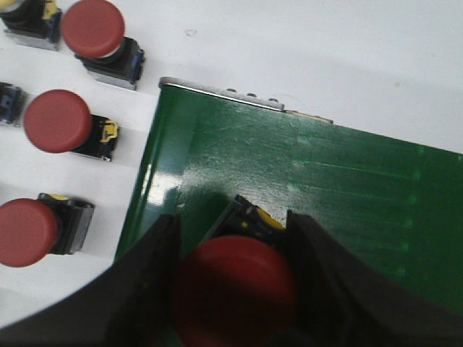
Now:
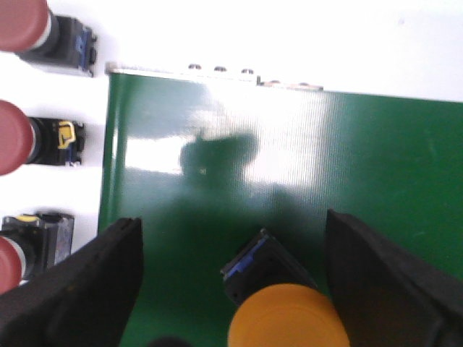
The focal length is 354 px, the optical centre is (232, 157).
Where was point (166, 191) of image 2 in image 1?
[193, 187]
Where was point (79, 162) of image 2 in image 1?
[110, 158]
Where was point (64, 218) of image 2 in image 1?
[87, 205]
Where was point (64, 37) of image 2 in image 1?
[125, 54]
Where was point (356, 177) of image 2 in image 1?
[349, 200]
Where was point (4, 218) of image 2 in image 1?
[40, 194]
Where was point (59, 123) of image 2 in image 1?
[106, 121]
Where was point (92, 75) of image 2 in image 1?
[135, 88]
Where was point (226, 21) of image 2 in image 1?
[254, 64]
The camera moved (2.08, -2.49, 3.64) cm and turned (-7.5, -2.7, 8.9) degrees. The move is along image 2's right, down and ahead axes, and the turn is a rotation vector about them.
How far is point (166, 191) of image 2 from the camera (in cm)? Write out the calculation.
Same point in image 1: (193, 187)
Lens distortion: small
Corrected for the turn = (193, 187) rotated by (7.5, 2.7, -8.9) degrees = (211, 145)
Parallax in y = 145 - 191 = -46 px
Pixels from centre = 145 - 157 = -12 px
Depth = (focal length · move down - pixels from centre · move ahead) / parallax = (354 · (-2.49) - (-12) · 3.64) / (-46) = (-881.46 - (-43.68)) / (-46) = -837.78 / (-46) = 18.2 cm
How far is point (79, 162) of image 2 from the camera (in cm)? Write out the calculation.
Same point in image 1: (110, 158)
Lens distortion: small
Corrected for the turn = (110, 158) rotated by (7.5, 2.7, -8.9) degrees = (126, 129)
Parallax in x = 126 - 79 = 47 px
Pixels from centre = 126 - 232 = -106 px
Depth = (focal length · move right - pixels from centre · move ahead) / parallax = (354 · 2.08 - (-106) · 3.64) / 47 = (736.32 - (-385.84)) / 47 = 1122.16 / 47 = 23.9 cm
